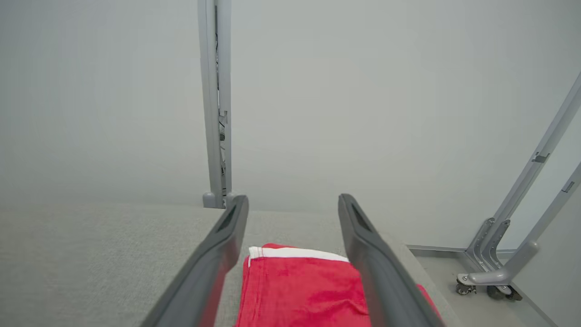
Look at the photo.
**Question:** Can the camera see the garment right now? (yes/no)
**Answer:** yes

